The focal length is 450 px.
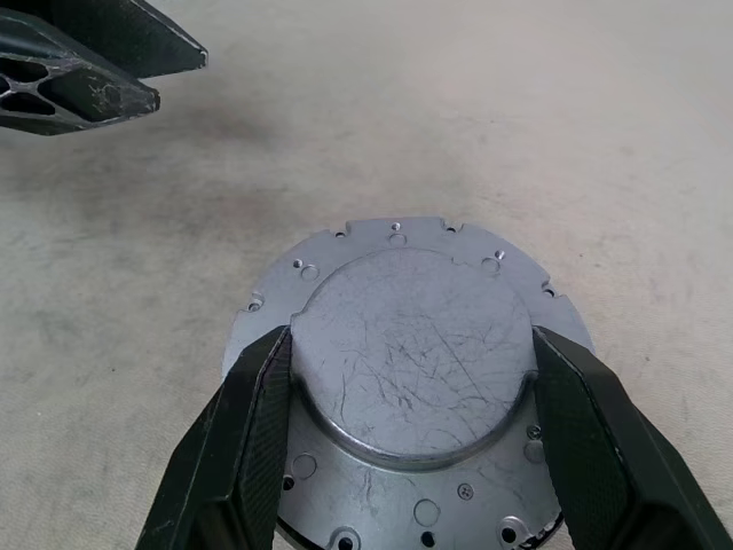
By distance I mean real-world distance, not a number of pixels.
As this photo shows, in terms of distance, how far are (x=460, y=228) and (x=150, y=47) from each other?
0.353ft

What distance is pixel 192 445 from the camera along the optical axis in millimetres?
68

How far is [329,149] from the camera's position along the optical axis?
0.215 metres

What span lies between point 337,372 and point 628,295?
123 millimetres

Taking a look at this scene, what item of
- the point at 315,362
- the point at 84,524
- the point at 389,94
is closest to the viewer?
the point at 315,362

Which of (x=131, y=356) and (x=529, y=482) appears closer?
(x=529, y=482)

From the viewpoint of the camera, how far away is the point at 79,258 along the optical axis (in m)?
0.176

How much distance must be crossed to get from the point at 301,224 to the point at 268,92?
10.2 centimetres

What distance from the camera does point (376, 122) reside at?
228mm

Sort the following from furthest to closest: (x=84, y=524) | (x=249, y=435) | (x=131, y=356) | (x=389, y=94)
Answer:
(x=389, y=94) > (x=131, y=356) > (x=84, y=524) > (x=249, y=435)

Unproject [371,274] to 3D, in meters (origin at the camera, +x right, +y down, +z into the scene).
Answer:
(0.002, 0.000, 0.110)

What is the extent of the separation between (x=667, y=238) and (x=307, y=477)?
168 mm

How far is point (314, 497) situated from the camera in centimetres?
8.6

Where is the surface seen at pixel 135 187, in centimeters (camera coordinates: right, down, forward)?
(-10.0, -3.8, 19.9)

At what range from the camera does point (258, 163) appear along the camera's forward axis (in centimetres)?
20.9

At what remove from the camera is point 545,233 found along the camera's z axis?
18.0cm

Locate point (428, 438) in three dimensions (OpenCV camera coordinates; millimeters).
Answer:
(13, 32, 87)

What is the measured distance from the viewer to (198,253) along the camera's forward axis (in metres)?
0.176

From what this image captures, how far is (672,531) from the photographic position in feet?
0.198

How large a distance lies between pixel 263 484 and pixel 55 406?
0.108 metres

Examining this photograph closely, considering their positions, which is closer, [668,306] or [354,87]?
[668,306]

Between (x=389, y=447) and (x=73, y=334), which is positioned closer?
(x=389, y=447)

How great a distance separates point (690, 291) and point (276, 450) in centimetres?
16.0
